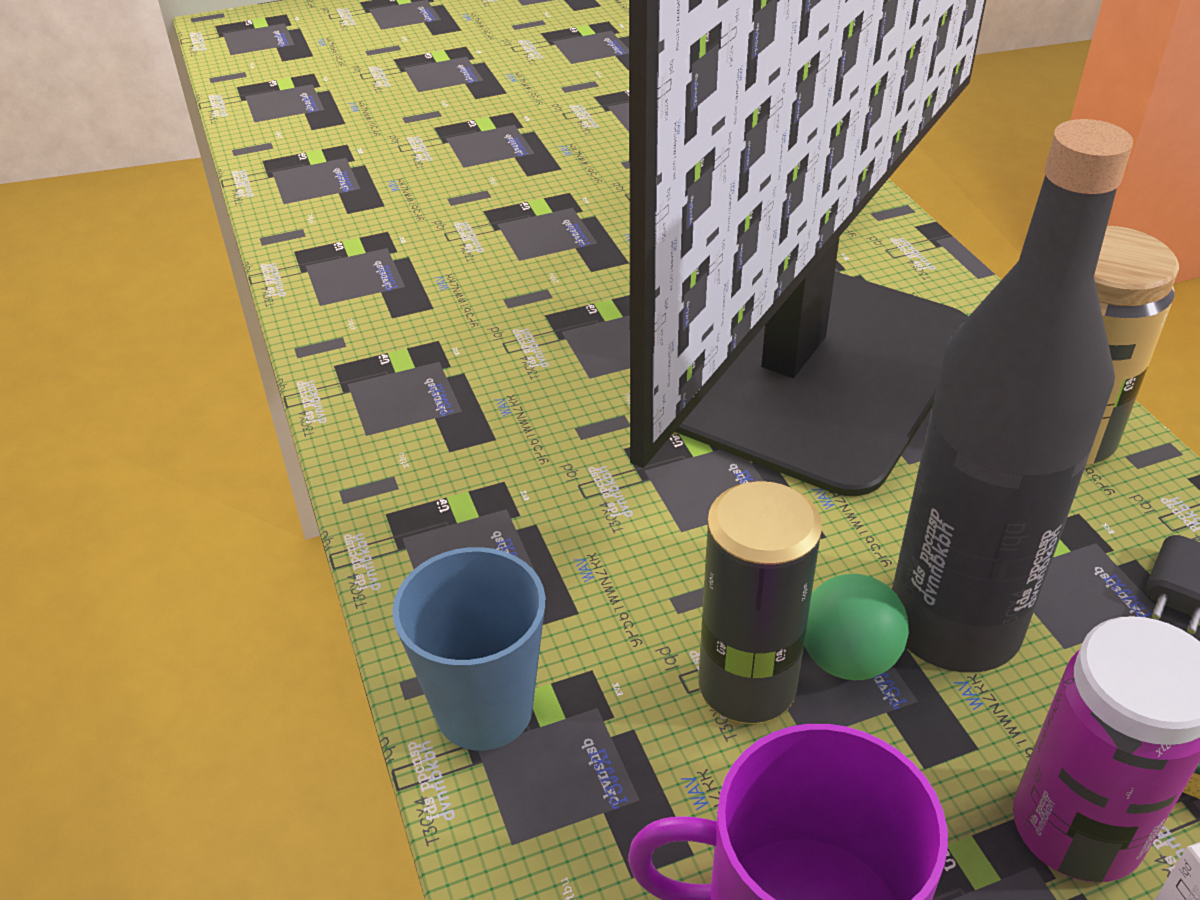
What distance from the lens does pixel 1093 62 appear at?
6.937 ft

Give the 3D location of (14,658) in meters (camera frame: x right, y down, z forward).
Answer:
(-0.853, 0.304, 1.734)

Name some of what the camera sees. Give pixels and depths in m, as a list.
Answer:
- bottle (1014, 421): 0.532 m
- mug (811, 824): 0.567 m

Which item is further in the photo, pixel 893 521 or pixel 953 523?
pixel 893 521

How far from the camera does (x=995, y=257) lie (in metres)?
2.446

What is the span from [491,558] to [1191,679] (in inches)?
12.74

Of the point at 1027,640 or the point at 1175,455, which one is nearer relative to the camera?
the point at 1027,640

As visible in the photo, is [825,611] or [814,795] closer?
[814,795]

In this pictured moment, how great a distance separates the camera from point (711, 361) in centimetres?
64.3

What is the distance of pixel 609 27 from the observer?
4.214 ft

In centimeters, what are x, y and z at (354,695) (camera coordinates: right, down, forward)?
(-34.5, 34.5, 167.5)

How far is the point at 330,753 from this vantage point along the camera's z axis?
160.6 centimetres

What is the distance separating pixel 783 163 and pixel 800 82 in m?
0.042

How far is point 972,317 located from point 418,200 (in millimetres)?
603

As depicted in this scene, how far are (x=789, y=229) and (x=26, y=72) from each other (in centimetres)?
245.3

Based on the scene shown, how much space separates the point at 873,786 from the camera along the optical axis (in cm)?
52.8

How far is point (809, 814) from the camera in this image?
1.841 ft

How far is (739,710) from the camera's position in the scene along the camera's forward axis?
0.619 metres
